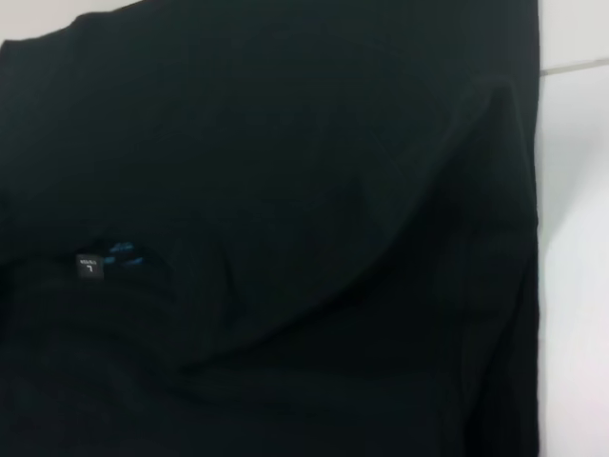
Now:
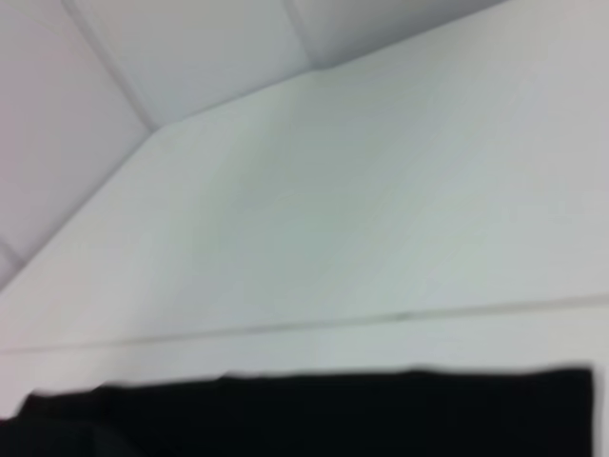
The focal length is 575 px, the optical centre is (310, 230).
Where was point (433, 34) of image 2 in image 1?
out of view
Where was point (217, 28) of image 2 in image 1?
out of view
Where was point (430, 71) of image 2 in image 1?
out of view
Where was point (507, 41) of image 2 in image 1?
out of view
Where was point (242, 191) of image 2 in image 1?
out of view
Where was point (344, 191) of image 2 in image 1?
out of view
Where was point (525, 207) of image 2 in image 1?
out of view
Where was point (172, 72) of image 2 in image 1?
out of view
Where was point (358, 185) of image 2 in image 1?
out of view
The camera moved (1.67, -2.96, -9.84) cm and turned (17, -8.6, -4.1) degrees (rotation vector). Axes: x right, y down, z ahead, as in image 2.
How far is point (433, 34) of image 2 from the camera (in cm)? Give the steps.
Match in image 1: out of view, so can't triangulate
Estimated depth ≈ 85.9 cm
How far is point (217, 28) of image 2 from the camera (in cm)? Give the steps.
Match in image 1: out of view, so can't triangulate
Estimated depth ≈ 100.0 cm
